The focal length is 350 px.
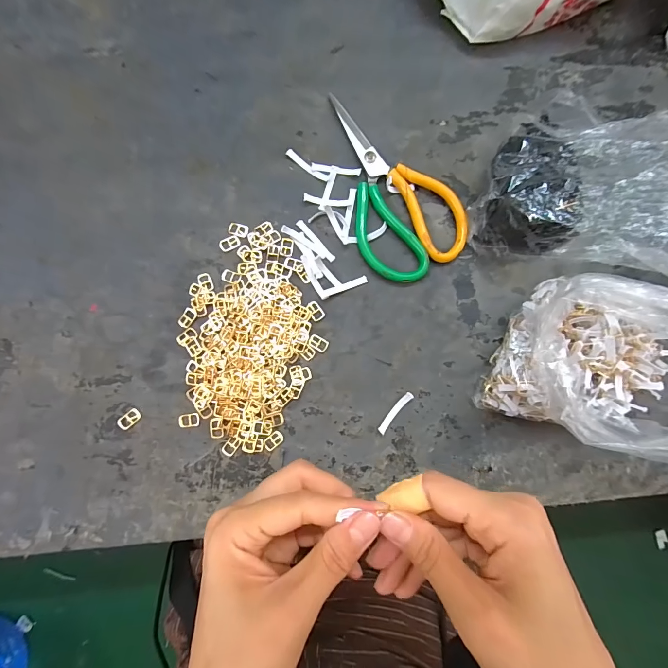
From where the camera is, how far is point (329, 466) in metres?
0.314

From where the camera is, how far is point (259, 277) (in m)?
0.325

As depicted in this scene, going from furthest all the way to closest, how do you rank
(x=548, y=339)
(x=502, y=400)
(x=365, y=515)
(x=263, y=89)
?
(x=263, y=89) → (x=502, y=400) → (x=548, y=339) → (x=365, y=515)

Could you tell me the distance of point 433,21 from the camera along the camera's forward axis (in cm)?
34.8

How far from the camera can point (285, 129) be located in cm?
33.9

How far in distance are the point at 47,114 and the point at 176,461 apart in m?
0.348

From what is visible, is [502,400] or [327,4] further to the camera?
[327,4]

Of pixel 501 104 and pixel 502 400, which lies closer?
pixel 502 400

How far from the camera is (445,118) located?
34.6 cm

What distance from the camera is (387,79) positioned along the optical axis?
0.346 meters

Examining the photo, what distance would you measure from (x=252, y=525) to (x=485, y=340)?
0.857ft

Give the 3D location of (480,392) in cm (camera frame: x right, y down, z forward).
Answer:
(13.6, 5.4, 32.3)

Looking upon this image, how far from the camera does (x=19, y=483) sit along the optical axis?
0.996ft

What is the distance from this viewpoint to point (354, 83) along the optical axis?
0.345 meters

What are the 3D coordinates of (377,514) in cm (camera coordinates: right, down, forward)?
(2.1, 8.8, 16.9)

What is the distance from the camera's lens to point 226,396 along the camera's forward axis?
31.2 cm

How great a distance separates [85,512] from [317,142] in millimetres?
400

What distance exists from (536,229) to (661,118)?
0.421 feet

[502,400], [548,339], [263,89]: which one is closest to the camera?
[548,339]

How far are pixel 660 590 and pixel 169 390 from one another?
5.149ft

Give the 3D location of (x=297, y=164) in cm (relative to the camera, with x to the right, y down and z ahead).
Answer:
(-3.6, -16.5, 33.7)

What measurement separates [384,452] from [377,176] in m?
0.260

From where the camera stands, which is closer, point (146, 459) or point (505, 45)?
point (146, 459)
